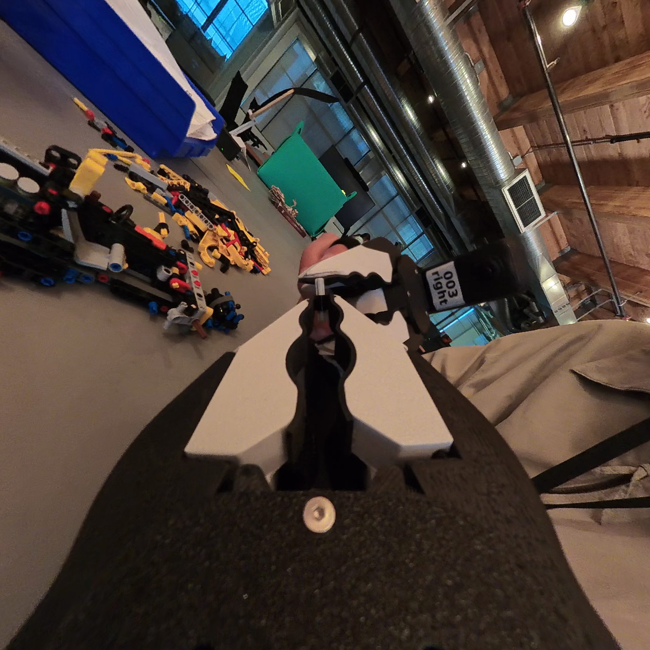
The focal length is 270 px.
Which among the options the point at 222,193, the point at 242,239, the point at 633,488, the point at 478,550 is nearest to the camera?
the point at 478,550

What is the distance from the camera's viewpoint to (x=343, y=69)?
4.869 meters

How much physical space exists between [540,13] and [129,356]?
425.3 centimetres

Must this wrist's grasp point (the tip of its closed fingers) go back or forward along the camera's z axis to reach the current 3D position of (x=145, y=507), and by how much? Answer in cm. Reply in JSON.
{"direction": "back", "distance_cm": 9.9}

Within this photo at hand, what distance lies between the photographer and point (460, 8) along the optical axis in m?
2.542

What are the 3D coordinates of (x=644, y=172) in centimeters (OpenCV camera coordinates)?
(316.2, -151.5, 270.2)

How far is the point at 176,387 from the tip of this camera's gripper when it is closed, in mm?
116

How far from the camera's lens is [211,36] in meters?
4.787

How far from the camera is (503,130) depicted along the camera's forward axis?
3.466 metres

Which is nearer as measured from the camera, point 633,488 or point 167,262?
point 167,262

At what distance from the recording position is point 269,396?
78mm

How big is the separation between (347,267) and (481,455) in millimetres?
124

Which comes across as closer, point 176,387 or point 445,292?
point 176,387

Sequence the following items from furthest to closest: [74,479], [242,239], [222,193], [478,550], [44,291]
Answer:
[222,193], [242,239], [44,291], [74,479], [478,550]

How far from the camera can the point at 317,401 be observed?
0.297 meters

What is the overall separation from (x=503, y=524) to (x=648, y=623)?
25.2 cm

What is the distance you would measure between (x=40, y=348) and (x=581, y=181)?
3.896m

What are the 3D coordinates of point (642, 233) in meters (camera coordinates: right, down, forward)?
(3.466, -1.000, 2.978)

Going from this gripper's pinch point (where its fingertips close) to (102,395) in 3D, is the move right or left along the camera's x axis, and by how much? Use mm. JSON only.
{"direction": "left", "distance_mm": 116}

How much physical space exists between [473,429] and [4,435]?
166mm

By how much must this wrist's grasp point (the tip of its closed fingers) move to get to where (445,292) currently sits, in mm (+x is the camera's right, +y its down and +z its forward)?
(109, -15, 96)

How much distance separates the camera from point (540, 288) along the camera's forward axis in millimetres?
4082

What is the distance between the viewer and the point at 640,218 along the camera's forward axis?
2.630 m

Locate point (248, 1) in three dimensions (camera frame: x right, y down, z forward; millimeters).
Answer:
(-1320, -5594, 4716)

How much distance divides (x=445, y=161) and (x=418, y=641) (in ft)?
19.140

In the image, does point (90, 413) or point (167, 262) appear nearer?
point (90, 413)

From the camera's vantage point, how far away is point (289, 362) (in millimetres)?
93
